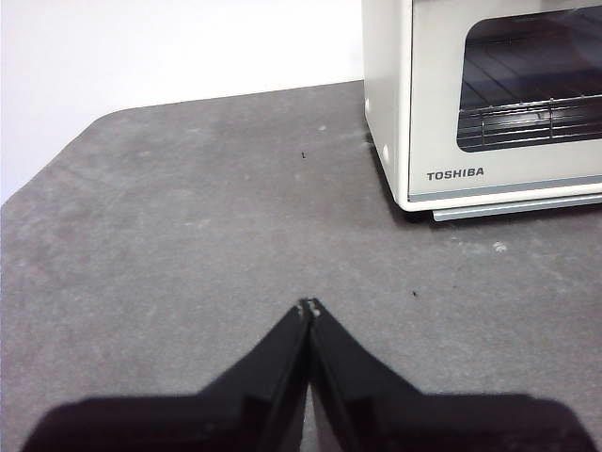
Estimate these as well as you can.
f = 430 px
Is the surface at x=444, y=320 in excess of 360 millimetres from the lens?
No.

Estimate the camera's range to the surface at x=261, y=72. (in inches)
About 28.7 inches.

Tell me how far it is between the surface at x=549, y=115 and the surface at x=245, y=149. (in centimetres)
About 35.1 centimetres.

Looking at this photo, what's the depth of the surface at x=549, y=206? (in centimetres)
About 33.5 centimetres.

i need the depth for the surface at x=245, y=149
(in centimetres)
About 54.5 centimetres.

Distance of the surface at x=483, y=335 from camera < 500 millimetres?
Yes.

